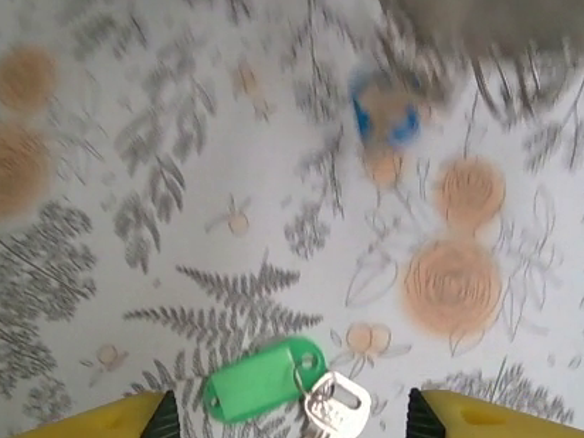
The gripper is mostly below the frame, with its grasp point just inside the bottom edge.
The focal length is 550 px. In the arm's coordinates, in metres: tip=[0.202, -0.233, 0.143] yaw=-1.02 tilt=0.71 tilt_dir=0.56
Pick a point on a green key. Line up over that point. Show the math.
Green key: pixel (265, 382)
Spot straight below the gripper: (298, 386)
Error right in the picture ≈ -0.013 m
Error up in the picture ≈ 0.002 m
Picture right, in the arm's axes = (cos(yaw), sin(yaw)) = (cos(-1.02), sin(-1.02)) = (0.523, -0.852)
Picture up, in the arm's axes = (-sin(yaw), cos(yaw)) = (0.852, 0.523)
Move = error right * picture right + error up * picture up = -0.013 * (0.523, -0.852) + 0.002 * (0.852, 0.523) = (-0.005, 0.012) m
Goal = tip + move = (0.202, -0.233) + (-0.005, 0.012) = (0.197, -0.221) m
Length of the move = sqrt((-0.005)^2 + 0.012^2) = 0.013 m
Lined up already (within 0.02 m)? 0.013 < 0.02, so yes
